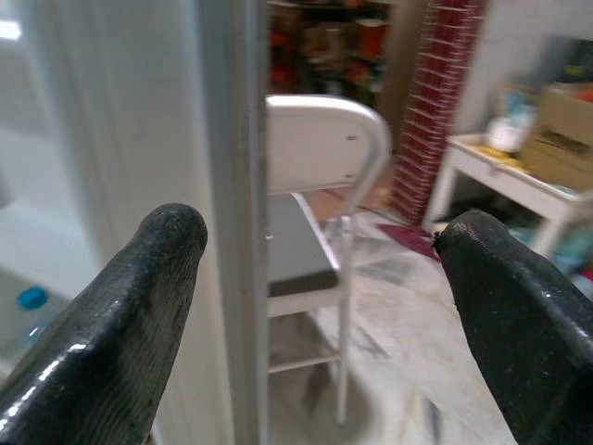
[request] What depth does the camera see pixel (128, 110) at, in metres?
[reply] Roughly 0.223 metres from the viewpoint.
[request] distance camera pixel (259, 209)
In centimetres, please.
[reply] That's 31.2 centimetres.
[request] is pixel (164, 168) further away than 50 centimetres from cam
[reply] no
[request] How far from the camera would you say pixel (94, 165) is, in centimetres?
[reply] Looks like 22.4 centimetres.
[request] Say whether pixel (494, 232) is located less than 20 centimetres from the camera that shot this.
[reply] yes
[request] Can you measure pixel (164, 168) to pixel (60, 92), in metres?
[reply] Around 0.076 metres.
